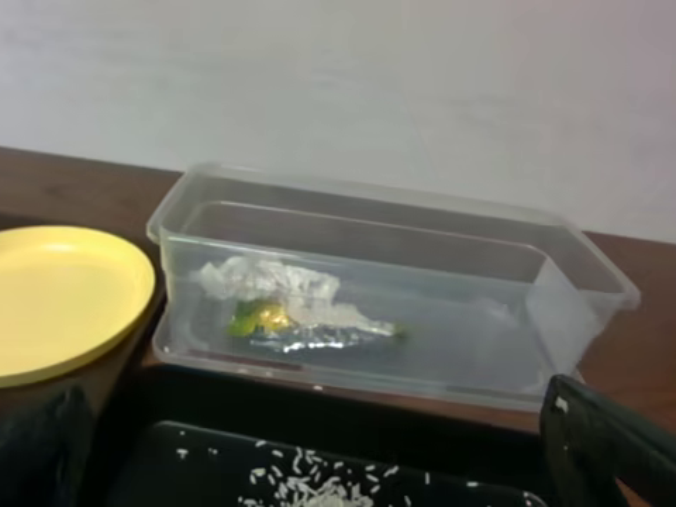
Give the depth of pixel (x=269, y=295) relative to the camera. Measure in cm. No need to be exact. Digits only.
31
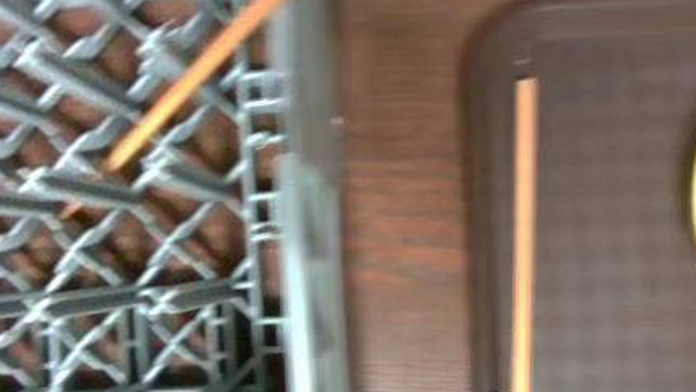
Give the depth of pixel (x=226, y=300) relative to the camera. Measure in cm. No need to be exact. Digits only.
28
